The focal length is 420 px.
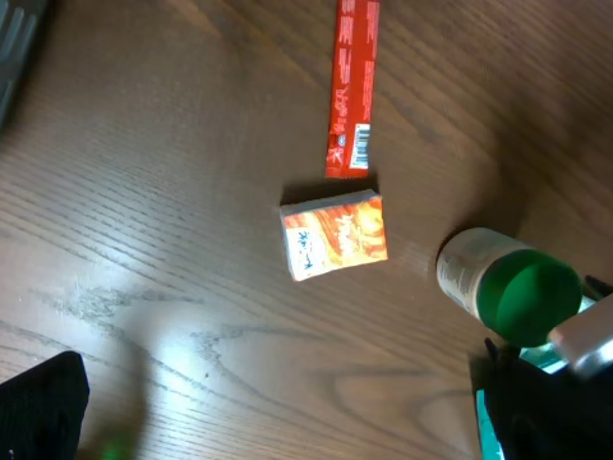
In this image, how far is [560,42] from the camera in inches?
13.06

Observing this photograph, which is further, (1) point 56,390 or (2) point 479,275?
(2) point 479,275

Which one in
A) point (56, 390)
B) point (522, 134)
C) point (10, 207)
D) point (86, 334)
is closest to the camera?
point (56, 390)

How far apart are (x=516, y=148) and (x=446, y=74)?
3.51 inches

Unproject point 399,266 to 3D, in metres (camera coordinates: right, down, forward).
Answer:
(0.077, 0.031, 0.354)

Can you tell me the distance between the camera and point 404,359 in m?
0.382

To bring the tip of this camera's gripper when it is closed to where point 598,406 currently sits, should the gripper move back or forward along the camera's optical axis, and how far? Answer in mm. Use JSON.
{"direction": "back", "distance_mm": 24}

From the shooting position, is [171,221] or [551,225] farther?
[551,225]

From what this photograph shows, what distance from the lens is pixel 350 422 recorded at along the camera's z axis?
38.8cm

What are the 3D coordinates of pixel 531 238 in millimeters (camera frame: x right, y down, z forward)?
(199, 7, 377)

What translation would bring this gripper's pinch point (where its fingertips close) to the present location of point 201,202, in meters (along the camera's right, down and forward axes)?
(-0.071, -0.054, 0.206)

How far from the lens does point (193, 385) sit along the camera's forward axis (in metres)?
0.341

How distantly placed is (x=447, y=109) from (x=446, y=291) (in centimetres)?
14.8

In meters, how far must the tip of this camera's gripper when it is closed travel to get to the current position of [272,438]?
0.322

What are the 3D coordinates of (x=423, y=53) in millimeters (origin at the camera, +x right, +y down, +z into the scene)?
(85, -130, 309)

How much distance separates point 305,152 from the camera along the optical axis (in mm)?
309

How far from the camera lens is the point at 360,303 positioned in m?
0.355

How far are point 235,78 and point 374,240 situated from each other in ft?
0.497

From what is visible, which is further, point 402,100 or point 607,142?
point 607,142

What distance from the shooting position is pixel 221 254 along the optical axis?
316 millimetres

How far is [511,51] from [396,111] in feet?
0.333

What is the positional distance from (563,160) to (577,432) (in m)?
0.352

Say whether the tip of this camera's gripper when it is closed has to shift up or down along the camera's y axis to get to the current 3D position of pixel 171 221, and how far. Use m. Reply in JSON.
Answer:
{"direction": "up", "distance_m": 0.040}

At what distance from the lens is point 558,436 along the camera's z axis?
0.075m

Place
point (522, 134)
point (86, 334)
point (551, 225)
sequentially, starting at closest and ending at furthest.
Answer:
point (86, 334) < point (522, 134) < point (551, 225)

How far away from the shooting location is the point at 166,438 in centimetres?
35.0

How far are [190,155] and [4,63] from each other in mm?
118
